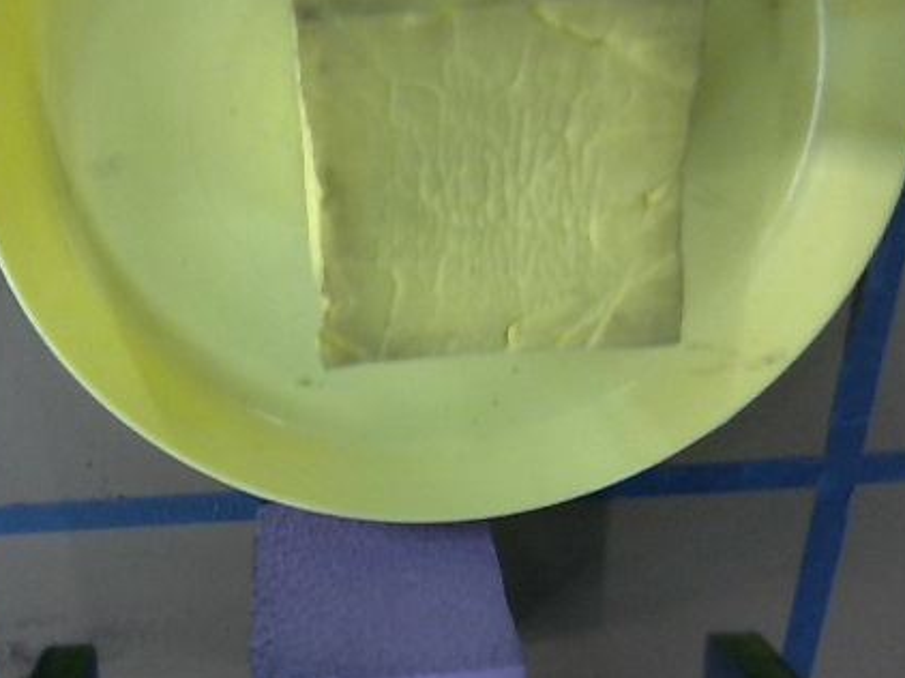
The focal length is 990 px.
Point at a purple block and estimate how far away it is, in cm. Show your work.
Location: (384, 655)
Edges: (251, 656), (522, 656)
Span in the image = 522 − 251 = 271 px
Physical span ≈ 5.7 cm
Distance = focal length × physical span ÷ span in the image = 990 × 5.7 ÷ 271 = 20.8 cm
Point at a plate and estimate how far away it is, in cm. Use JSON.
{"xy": [131, 129], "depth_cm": 20.8}
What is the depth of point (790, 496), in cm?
26.0
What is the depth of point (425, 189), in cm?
15.4
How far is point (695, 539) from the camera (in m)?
0.267
